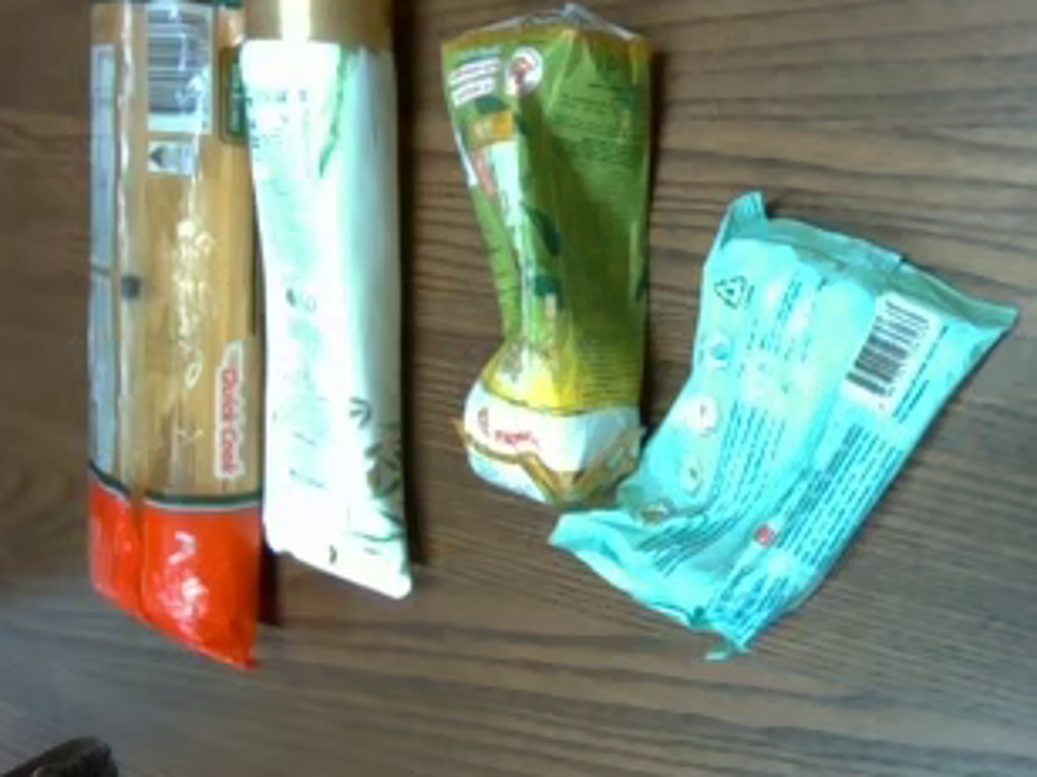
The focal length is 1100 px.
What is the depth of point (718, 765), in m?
0.351
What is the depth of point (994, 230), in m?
0.293
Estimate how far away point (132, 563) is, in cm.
41.0
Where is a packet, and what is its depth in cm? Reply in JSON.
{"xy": [843, 341], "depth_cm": 28.9}
